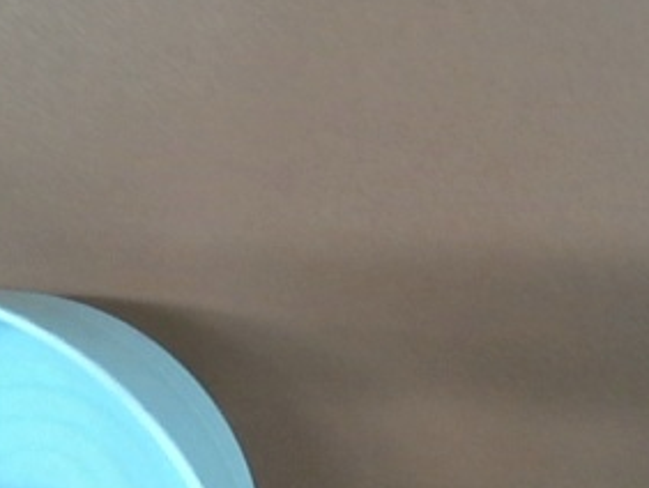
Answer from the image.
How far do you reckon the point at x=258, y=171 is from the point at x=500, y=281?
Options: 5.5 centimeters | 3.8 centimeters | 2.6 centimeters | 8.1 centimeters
5.5 centimeters
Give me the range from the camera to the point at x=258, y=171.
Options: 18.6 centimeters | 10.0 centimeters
18.6 centimeters
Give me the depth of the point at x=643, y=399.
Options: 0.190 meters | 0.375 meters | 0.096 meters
0.190 meters
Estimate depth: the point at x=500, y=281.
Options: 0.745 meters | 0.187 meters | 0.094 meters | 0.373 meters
0.187 meters
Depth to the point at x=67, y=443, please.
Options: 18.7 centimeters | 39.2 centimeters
18.7 centimeters
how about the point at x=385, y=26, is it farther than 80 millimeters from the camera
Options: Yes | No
Yes
